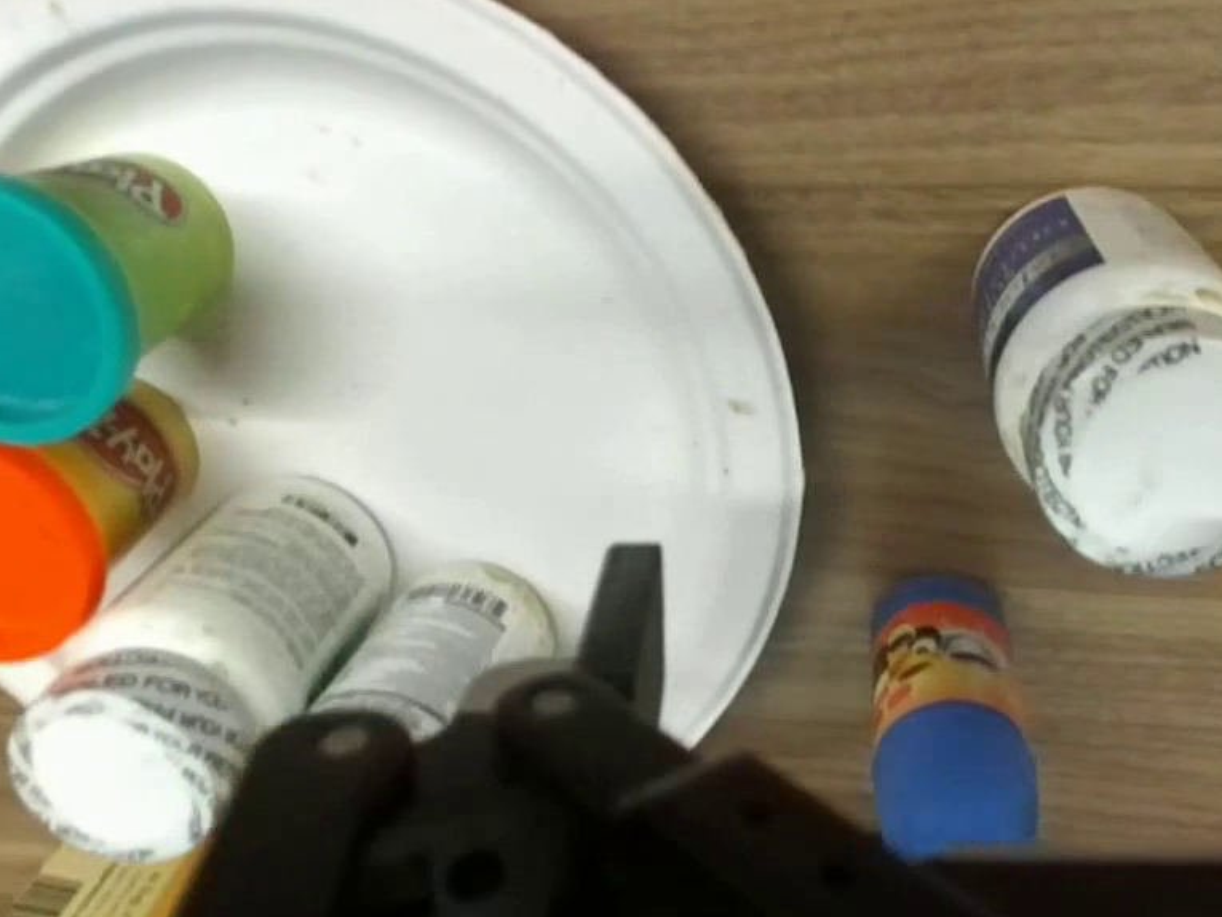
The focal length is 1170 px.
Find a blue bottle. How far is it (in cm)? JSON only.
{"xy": [956, 785], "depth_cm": 21.6}
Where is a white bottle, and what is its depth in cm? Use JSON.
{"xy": [1170, 435], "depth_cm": 17.0}
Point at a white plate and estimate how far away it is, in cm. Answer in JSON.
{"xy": [513, 275], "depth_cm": 25.7}
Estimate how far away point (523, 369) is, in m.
0.267
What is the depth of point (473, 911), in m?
0.114
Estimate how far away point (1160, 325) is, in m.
0.171
